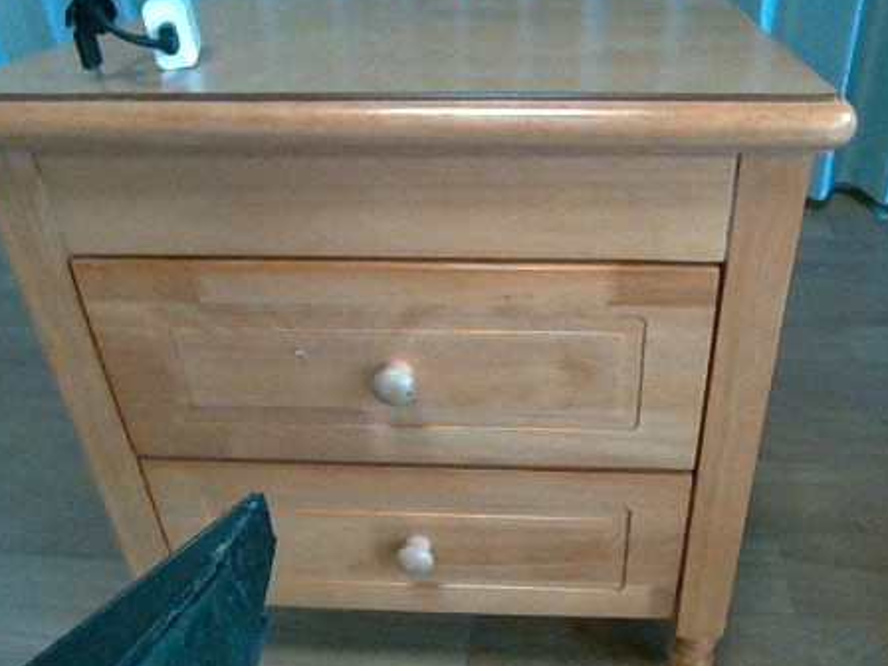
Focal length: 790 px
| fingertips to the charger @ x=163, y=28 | 428 millimeters. |
